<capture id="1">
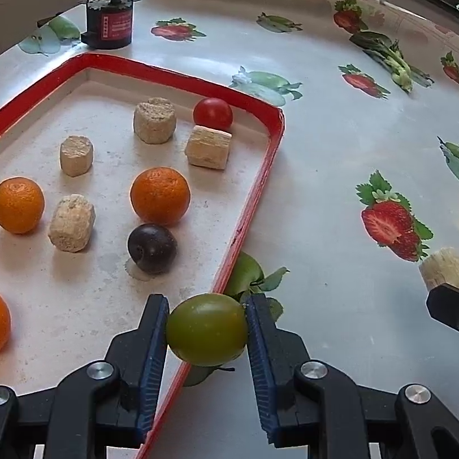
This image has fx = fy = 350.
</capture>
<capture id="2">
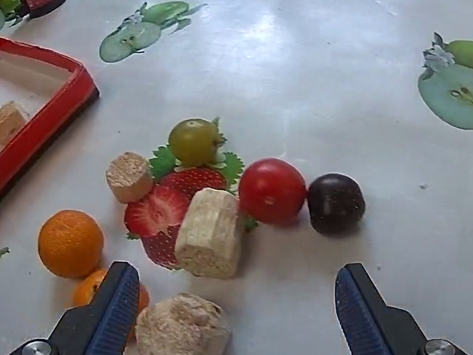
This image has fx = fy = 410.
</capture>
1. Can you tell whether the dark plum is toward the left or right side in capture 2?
right
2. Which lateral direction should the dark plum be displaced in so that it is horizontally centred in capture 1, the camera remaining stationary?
right
